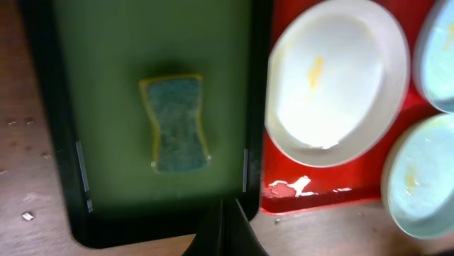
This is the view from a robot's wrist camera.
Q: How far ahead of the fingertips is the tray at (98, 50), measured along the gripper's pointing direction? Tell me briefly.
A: Approx. 14.3cm.
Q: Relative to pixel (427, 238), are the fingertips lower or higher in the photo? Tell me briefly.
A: In the photo, the fingertips appear higher than pixel (427, 238).
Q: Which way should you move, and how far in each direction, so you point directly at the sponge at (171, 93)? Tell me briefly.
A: 5.0cm to the left and 0.9cm up, then it's aligned.
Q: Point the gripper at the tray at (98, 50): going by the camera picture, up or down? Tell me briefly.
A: Up, in the image.
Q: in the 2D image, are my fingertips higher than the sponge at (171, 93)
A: No.
